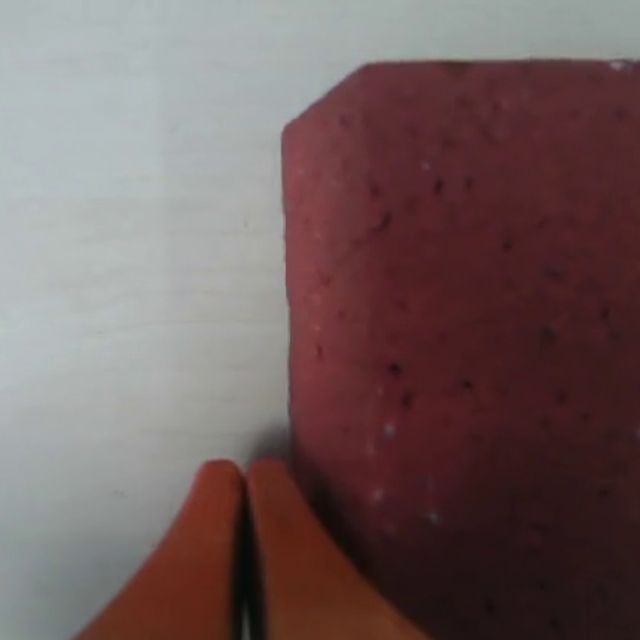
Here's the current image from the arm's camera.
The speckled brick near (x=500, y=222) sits 6.1 cm from the gripper's fingertips.
